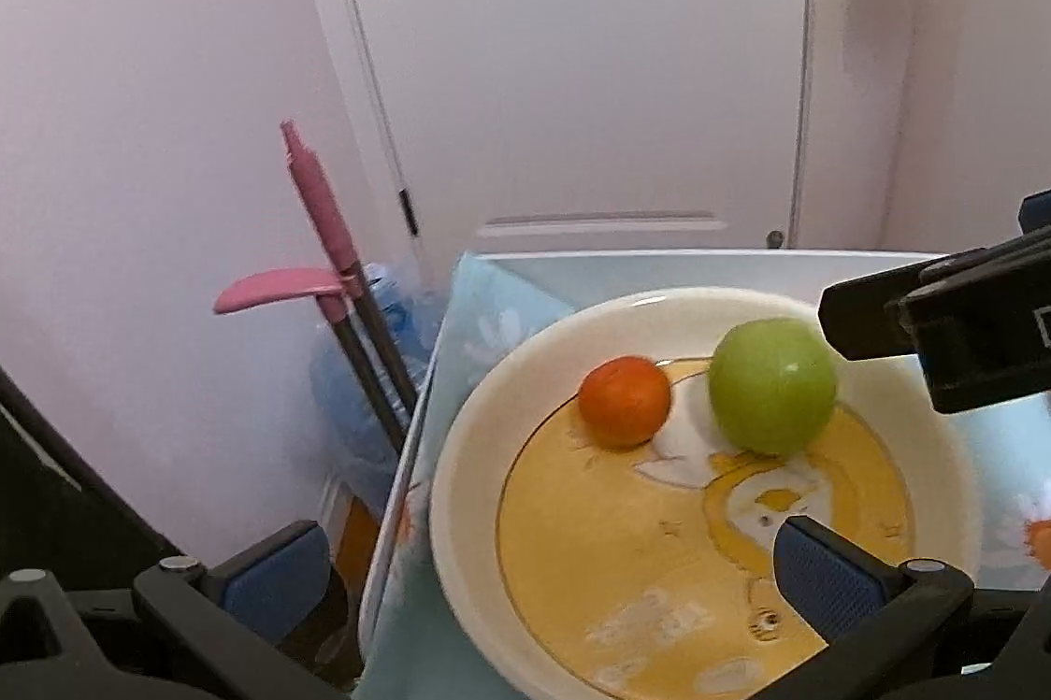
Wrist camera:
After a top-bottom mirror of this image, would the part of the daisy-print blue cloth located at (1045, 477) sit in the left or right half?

right

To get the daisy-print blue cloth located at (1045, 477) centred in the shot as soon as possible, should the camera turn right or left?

right

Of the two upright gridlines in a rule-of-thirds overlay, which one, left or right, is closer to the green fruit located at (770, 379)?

right

